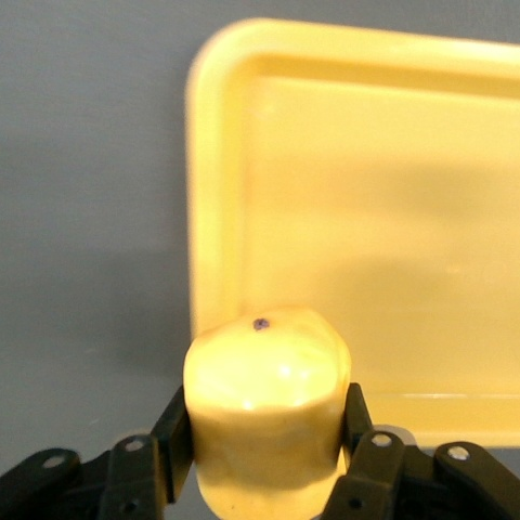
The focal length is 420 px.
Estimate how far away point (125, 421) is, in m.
0.319
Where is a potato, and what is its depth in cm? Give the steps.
Position in the image: (268, 395)
Endpoints: (189, 414), (342, 414)
Apparent size = 342 - 189 = 153 px
True size ≈ 5.0 cm
Depth = focal length * true size / apparent size = 420 * 5.0 / 153 = 13.7 cm
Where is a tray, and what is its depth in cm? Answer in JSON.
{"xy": [423, 207], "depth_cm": 26.3}
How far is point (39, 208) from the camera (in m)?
0.248
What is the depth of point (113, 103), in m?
0.228
